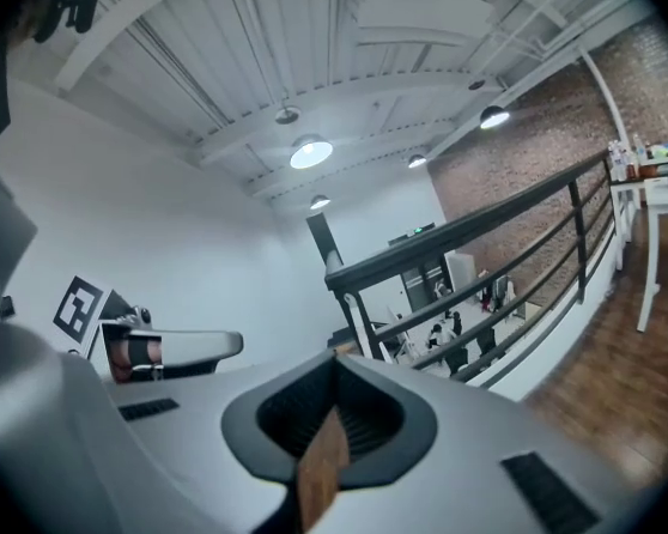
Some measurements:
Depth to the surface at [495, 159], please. 3201 mm
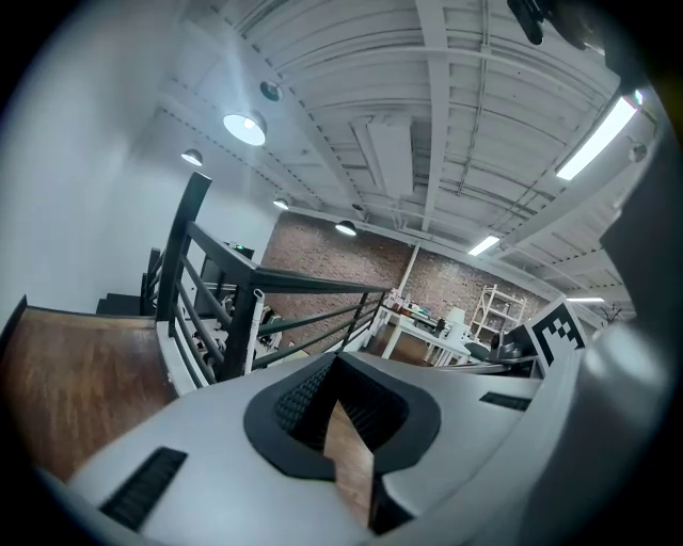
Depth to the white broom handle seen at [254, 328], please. 434 mm
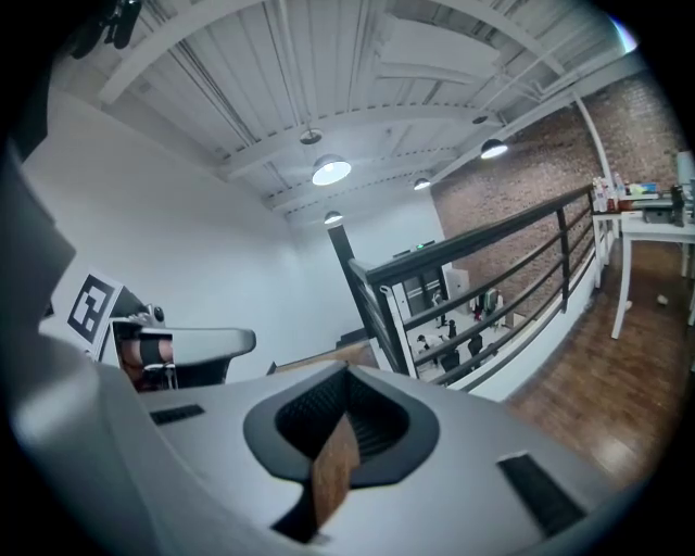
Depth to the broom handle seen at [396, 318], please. 478 mm
